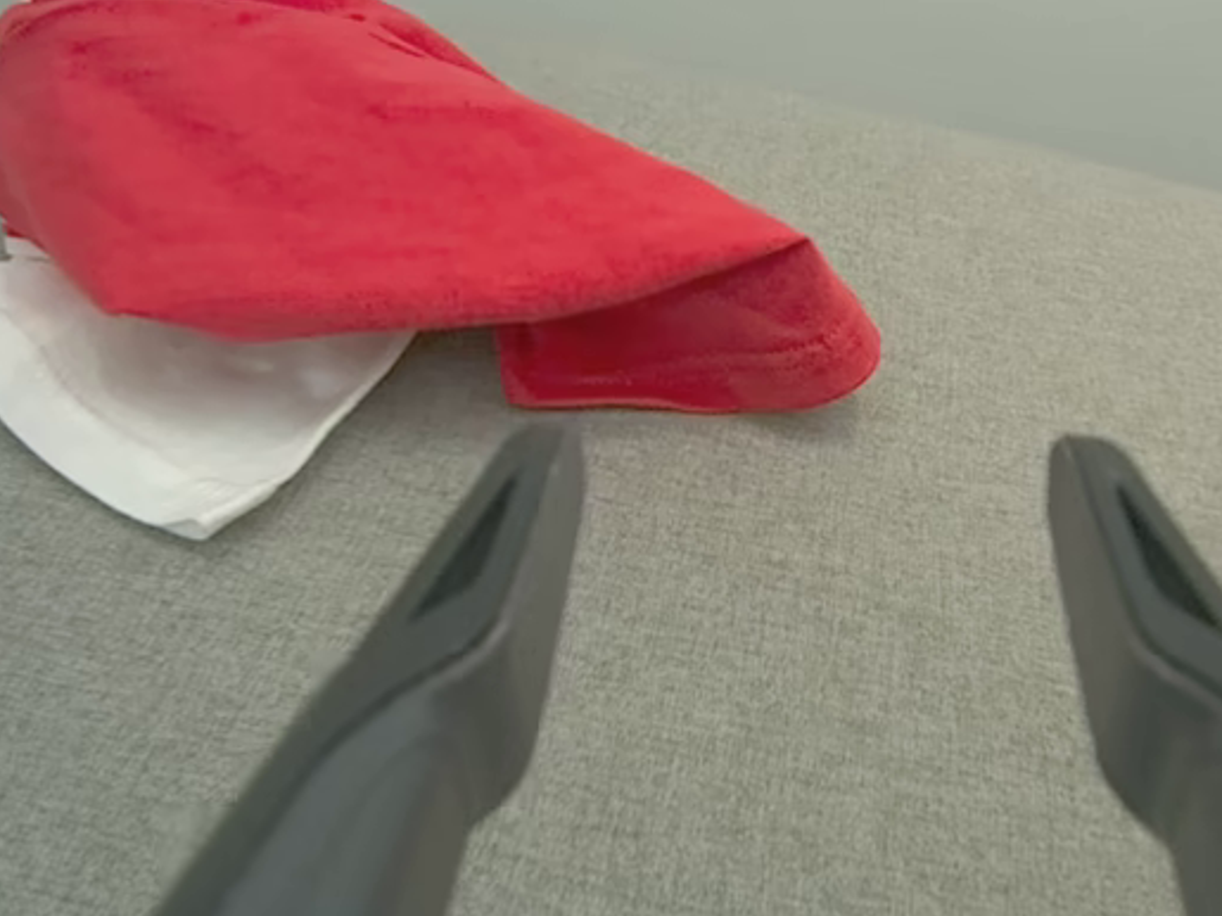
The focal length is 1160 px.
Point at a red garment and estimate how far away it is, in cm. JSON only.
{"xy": [264, 164], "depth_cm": 23.6}
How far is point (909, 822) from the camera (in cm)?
20.8
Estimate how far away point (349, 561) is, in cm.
23.0
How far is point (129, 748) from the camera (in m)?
0.196
